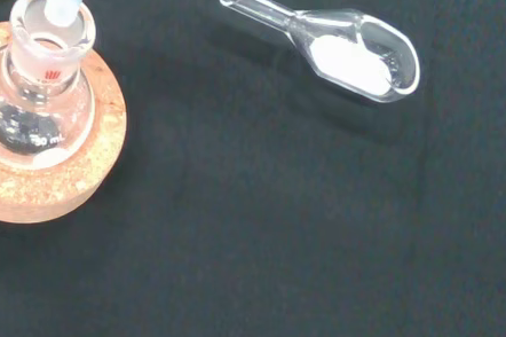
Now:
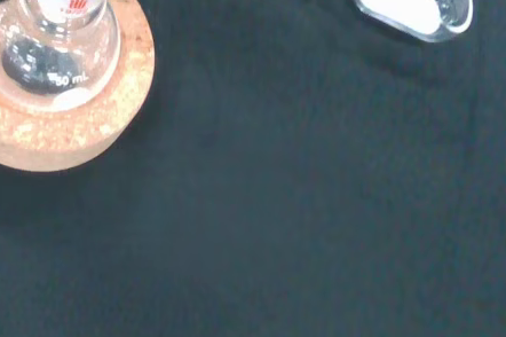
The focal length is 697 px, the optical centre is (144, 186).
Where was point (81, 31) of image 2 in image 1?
[59, 97]
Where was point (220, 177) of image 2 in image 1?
[189, 227]
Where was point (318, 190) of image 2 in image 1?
[281, 239]
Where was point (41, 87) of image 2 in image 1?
[24, 148]
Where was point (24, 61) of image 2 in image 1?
[8, 125]
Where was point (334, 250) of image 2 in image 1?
[296, 294]
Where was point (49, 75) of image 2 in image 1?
[31, 136]
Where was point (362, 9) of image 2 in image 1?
[318, 74]
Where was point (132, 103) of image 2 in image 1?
[105, 161]
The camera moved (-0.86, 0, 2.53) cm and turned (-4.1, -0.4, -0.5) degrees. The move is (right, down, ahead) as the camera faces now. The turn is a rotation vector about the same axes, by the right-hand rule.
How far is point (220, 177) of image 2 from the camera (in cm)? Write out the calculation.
Same point in image 1: (189, 227)
Lens distortion: small
Corrected for the turn = (189, 227) rotated by (4.1, 0.4, 0.5) degrees = (194, 177)
Disparity in x = 194 - 220 = -26 px
Pixels from centre = 194 - 144 = 50 px
Depth = (focal length * move right - pixels from centre * move ahead) / disparity = (697 * (-0.86) - 50 * 2.53) / (-26) = (-599.42 - 126.5) / (-26) = -725.92 / (-26) = 27.9 cm
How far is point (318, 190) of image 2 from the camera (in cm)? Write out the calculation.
Same point in image 1: (281, 239)
Lens distortion: small
Corrected for the turn = (281, 239) rotated by (4.1, 0.4, 0.5) degrees = (285, 190)
Disparity in x = 285 - 318 = -33 px
Pixels from centre = 285 - 144 = 141 px
Depth = (focal length * move right - pixels from centre * move ahead) / disparity = (697 * (-0.86) - 141 * 2.53) / (-33) = (-599.42 - 356.73) / (-33) = -956.15 / (-33) = 29.0 cm
